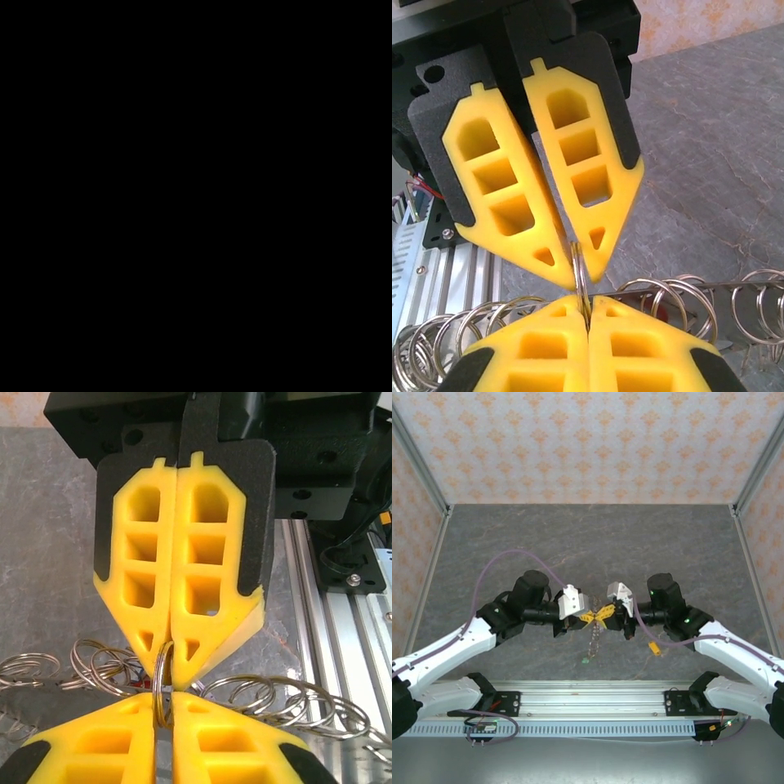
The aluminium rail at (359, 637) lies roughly 30.2cm from the fingertips.
